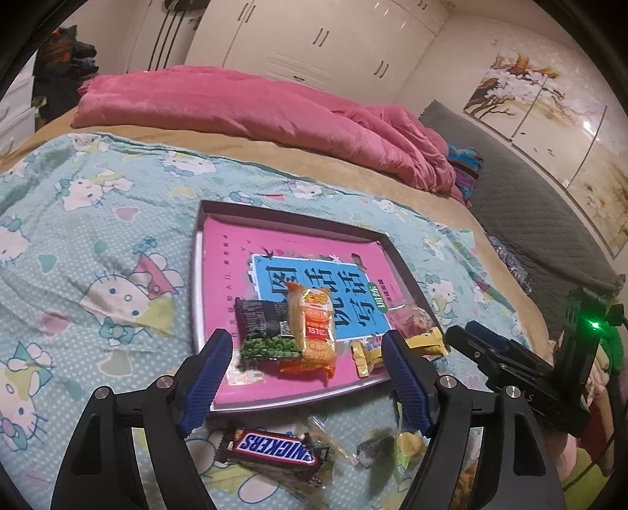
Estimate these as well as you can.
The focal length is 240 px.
Of the two, point (136, 232) and point (228, 423), which one is farther back? Tell me briefly.
=> My answer is point (136, 232).
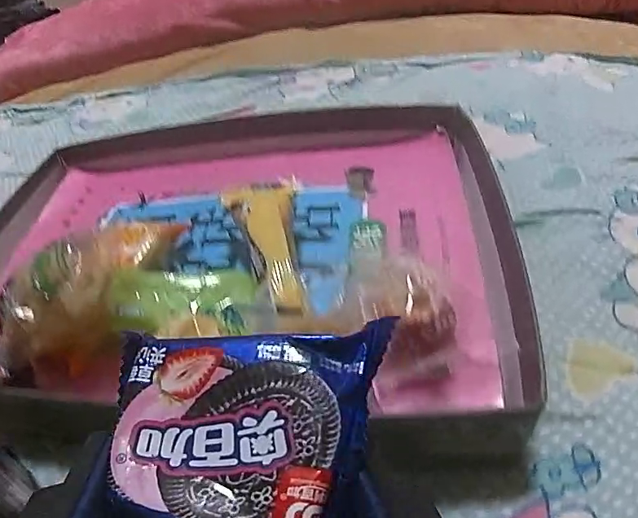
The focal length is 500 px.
Of the two, point (614, 142) and point (525, 455), which one is farther back? Tell me briefly.
=> My answer is point (614, 142).
